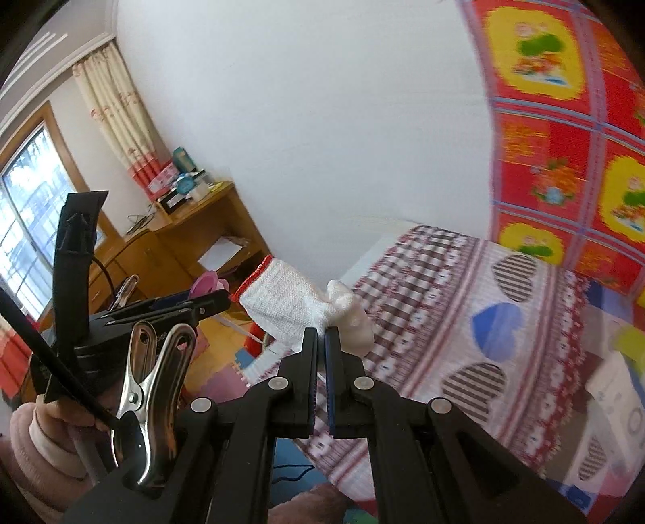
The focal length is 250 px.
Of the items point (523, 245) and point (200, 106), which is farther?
point (200, 106)

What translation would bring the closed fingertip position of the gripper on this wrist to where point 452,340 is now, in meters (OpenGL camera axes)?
(0.152, -0.047, -0.130)

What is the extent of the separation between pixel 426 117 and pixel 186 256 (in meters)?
1.423

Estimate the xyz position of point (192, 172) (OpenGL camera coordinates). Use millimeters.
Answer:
(-754, 559, -1205)

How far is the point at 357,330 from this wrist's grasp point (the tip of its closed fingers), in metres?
0.018

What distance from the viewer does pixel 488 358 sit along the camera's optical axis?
0.225 m

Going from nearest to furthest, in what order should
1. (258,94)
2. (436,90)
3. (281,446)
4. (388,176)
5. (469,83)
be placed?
1. (469,83)
2. (436,90)
3. (388,176)
4. (258,94)
5. (281,446)

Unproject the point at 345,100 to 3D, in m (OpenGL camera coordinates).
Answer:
(0.038, 0.291, -0.355)

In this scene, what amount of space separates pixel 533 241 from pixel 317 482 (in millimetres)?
1053

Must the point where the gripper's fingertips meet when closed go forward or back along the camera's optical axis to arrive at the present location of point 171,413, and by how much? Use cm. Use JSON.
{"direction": "back", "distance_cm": 7.0}

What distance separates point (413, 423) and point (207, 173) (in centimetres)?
140.3

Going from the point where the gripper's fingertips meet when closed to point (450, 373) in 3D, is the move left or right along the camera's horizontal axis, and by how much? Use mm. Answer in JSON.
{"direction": "right", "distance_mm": 139}

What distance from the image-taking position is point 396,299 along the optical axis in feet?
1.092

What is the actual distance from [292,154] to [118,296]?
51.6 cm

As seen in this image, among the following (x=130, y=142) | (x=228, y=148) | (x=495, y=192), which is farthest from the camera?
(x=130, y=142)

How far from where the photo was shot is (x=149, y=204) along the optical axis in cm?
161.2

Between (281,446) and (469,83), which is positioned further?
(281,446)

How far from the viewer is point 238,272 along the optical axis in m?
1.582

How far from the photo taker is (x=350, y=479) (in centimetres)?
18.3

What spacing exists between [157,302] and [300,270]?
3.083 ft

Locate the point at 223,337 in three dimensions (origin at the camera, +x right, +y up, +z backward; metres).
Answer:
(-0.652, -0.442, -1.496)

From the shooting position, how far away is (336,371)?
0.296 ft

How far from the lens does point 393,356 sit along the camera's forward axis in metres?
0.275

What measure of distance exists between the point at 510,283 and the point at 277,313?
31.7 centimetres

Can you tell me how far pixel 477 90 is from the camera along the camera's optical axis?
0.199m

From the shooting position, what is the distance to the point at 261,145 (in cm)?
63.9

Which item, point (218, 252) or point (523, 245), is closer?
point (523, 245)
